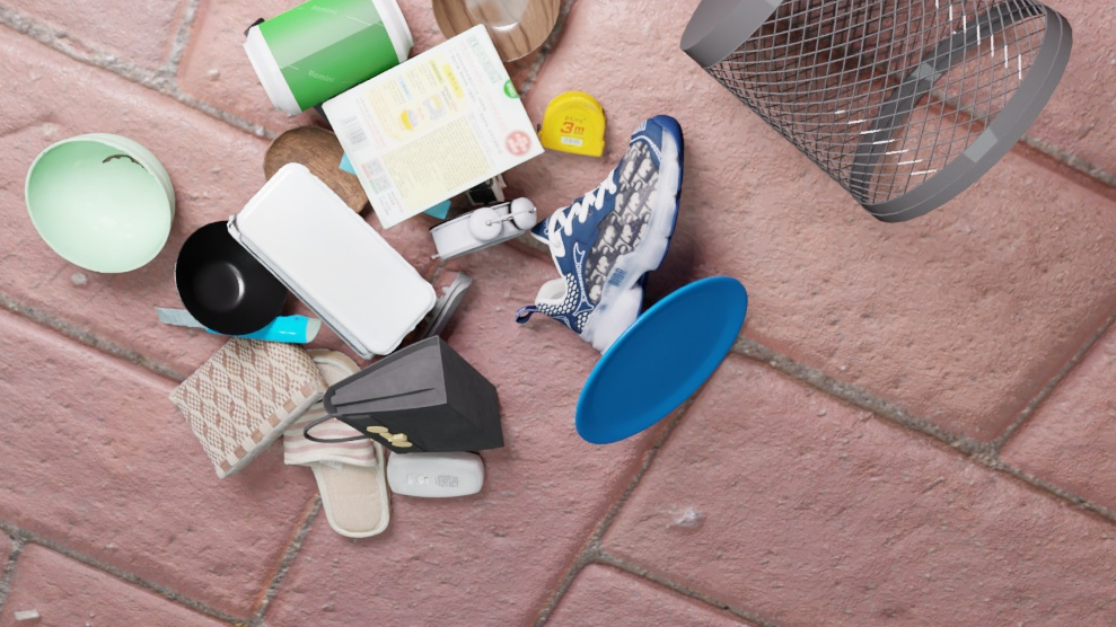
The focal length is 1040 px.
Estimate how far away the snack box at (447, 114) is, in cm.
96.6
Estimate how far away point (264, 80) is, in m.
1.014
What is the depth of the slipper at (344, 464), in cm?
120.6
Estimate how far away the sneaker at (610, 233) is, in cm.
103.2
